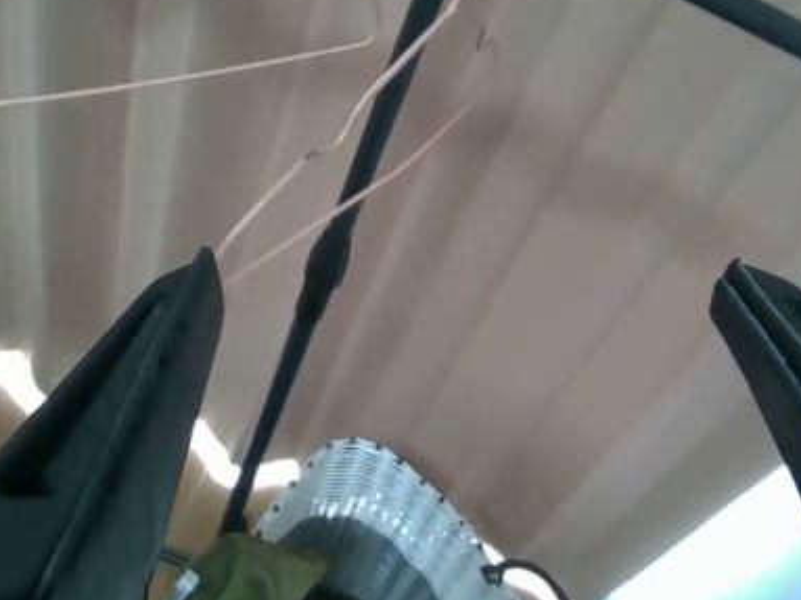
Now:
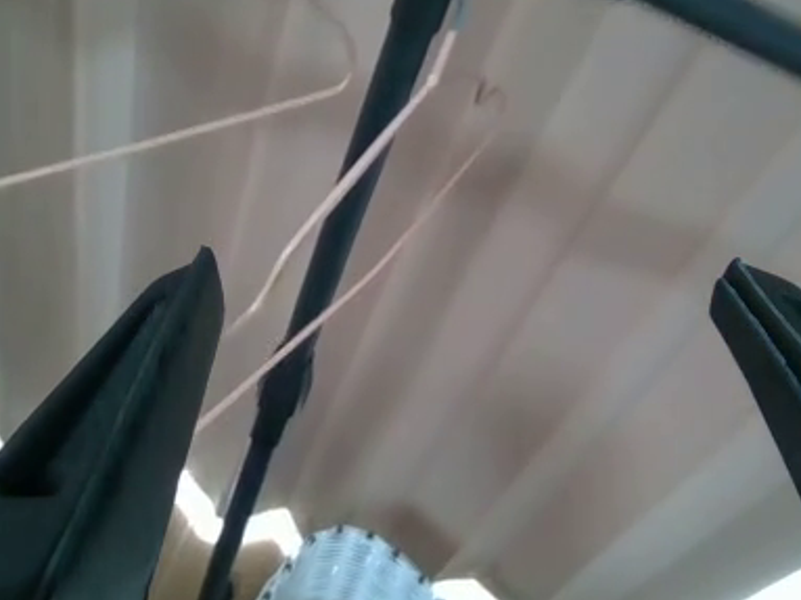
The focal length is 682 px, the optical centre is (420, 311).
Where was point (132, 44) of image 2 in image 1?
[185, 16]
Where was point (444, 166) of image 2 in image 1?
[443, 123]
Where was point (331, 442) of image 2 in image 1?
[338, 389]
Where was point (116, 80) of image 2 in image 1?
[168, 47]
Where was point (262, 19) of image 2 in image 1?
out of view
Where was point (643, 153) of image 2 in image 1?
[608, 111]
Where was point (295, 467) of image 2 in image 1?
[304, 415]
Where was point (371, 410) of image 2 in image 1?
[374, 356]
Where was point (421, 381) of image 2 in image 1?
[420, 326]
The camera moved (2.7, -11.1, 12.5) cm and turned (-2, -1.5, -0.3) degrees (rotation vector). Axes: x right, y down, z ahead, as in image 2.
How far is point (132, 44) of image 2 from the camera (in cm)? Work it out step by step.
Match in image 1: (185, 16)
Lens distortion: small
Without the rotation = (185, 16) rotated by (2, 1.5, 0.3) degrees = (203, -11)
Shift in x = 203 - 132 = 71 px
Pixels from centre = 203 - 420 = -217 px
Depth = (focal length × move right - pixels from centre × move ahead) / shift = (682 × 2.7 - (-217) × 12.5) / 71 = (1841.4 - (-2712.5)) / 71 = 4553.9 / 71 = 64.1 cm
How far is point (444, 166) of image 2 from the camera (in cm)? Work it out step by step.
Match in image 1: (443, 123)
Lens distortion: small
Without the rotation = (443, 123) rotated by (2, 1.5, 0.3) degrees = (462, 97)
Shift in y = 97 - 166 = -69 px
Pixels from centre = 97 - 311 = -214 px
Depth = (focal length × move down - pixels from centre × move ahead) / shift = (682 × (-11.1) - (-214) × 12.5) / (-69) = (-7570.2 - (-2675)) / (-69) = -4895.2 / (-69) = 70.9 cm
